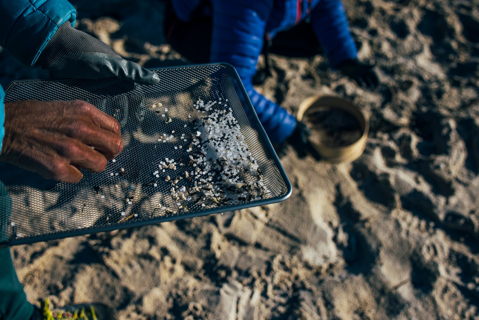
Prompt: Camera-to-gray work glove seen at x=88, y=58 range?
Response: 47 cm

